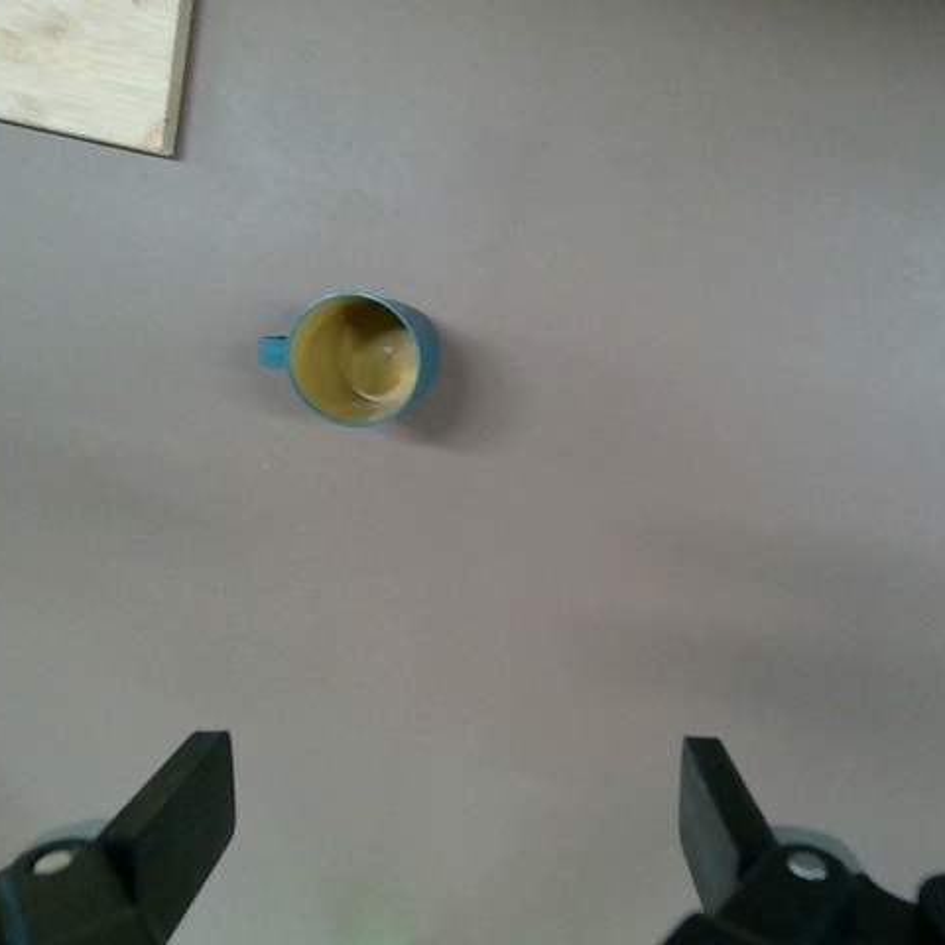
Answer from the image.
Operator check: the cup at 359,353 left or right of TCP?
left

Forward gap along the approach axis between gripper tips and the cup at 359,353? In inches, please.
15.9

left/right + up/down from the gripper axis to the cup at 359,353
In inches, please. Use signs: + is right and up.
(-3.9, 4.0)

